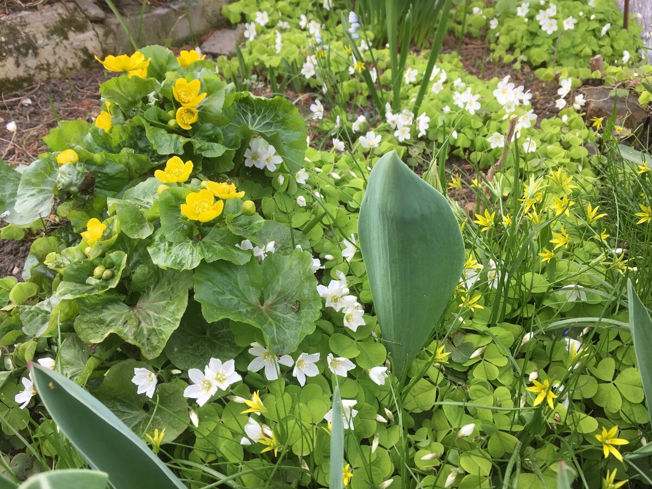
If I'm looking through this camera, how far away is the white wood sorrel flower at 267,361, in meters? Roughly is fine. About 0.43 meters.
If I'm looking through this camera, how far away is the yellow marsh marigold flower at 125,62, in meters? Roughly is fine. About 0.49 meters.
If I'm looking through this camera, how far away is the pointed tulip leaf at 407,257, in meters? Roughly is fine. About 0.39 meters.
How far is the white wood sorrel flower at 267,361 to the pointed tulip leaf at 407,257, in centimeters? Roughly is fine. About 13 centimeters.
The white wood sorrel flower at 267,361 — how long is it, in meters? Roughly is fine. About 0.03 meters.
